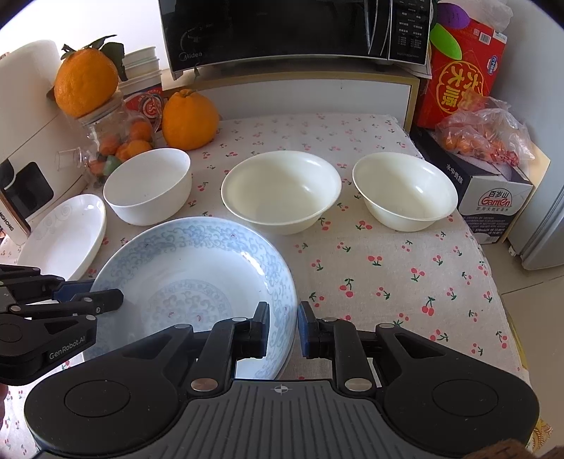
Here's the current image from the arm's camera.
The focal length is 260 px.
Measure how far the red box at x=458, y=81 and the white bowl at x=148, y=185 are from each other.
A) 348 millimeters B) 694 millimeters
B) 694 millimeters
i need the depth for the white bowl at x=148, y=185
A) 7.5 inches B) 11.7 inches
B) 11.7 inches
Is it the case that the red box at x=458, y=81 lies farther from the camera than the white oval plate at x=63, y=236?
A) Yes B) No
A) Yes
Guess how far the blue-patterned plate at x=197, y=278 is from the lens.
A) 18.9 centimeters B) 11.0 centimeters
A) 18.9 centimeters
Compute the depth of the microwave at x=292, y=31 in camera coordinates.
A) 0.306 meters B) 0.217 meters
A) 0.306 meters
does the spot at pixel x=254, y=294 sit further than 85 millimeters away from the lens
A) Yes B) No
A) Yes
